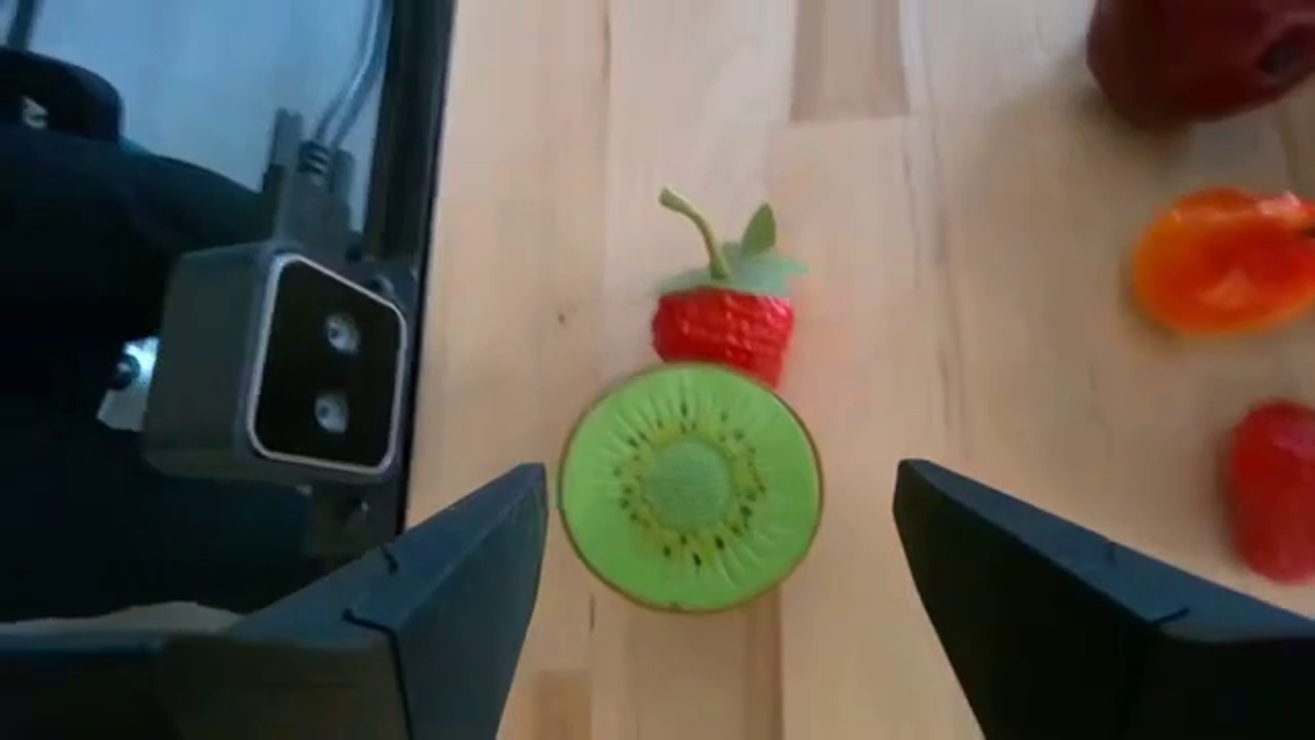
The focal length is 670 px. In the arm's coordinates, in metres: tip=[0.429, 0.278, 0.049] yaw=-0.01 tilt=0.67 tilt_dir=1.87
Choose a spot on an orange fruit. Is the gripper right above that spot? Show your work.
Orange fruit: pixel (1227, 260)
Where the gripper would land: (745, 492)
Offset right in the picture ≈ 0.093 m
Offset up in the picture ≈ 0.044 m
Picture right, in the arm's axes = (cos(yaw), sin(yaw)) = (cos(-0.01), sin(-0.01)) = (1.000, -0.010)
Picture up, in the arm's axes = (-sin(yaw), cos(yaw)) = (0.010, 1.000)
Move = offset right × picture right + offset up × picture up = 0.093 × (1.000, -0.010) + 0.044 × (0.010, 1.000) = (0.093, 0.043) m
New position = tip + move = (0.429, 0.278) + (0.093, 0.043) = (0.522, 0.321) m
Length of the move = √(0.093² + 0.043²) = 0.102 m
Lined up (within 0.02 m)? 0.102 ≥ 0.02, so no
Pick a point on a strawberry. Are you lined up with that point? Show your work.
Strawberry: pixel (724, 319)
Where the gripper would land: (745, 492)
Offset right in the picture ≈ -0.004 m
Offset up in the picture ≈ 0.036 m
Picture right, in the arm's axes = (cos(yaw), sin(yaw)) = (cos(-0.01), sin(-0.01)) = (1.000, -0.010)
Picture up, in the arm's axes = (-sin(yaw), cos(yaw)) = (0.010, 1.000)
Move = offset right × picture right + offset up × picture up = -0.004 × (1.000, -0.010) + 0.036 × (0.010, 1.000) = (-0.004, 0.036) m
New position = tip + move = (0.429, 0.278) + (-0.004, 0.036) = (0.425, 0.314) m
Length of the move = √((-0.004)² + 0.036²) = 0.036 m
Lined up (within 0.02 m)? 0.036 ≥ 0.02, so no
